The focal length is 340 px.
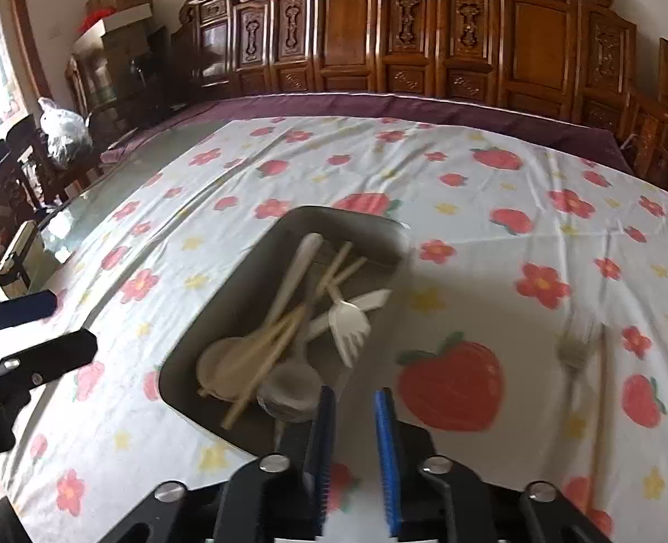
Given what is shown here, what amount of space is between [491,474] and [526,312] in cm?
14.3

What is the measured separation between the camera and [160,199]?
509 millimetres

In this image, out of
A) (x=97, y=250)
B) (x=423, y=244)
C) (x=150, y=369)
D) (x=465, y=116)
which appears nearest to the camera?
(x=150, y=369)

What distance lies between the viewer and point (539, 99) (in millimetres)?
895

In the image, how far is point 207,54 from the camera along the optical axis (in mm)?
1404

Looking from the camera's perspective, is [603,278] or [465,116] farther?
[465,116]

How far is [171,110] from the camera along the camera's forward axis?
1.489 metres

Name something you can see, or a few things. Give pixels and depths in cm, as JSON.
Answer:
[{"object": "metal fork", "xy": [574, 348], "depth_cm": 22.3}, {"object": "tablecloth", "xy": [524, 207], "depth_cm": 36.4}, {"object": "tray", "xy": [224, 296], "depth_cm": 25.4}, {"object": "metal spoon", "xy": [291, 382], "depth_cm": 22.1}]

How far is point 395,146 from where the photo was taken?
50.7 centimetres

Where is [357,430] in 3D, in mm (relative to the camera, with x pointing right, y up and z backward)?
(15, -106, -211)

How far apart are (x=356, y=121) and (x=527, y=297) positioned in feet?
1.563

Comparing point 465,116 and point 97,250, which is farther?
point 465,116

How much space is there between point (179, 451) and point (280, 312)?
13.5 centimetres

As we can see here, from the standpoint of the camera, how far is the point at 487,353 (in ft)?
0.778

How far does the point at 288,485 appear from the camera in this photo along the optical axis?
6.7cm

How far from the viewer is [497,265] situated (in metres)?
0.302

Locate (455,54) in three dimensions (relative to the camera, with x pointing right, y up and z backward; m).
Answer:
(0.398, 0.767, -0.960)

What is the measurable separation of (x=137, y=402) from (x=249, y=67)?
1.541 m
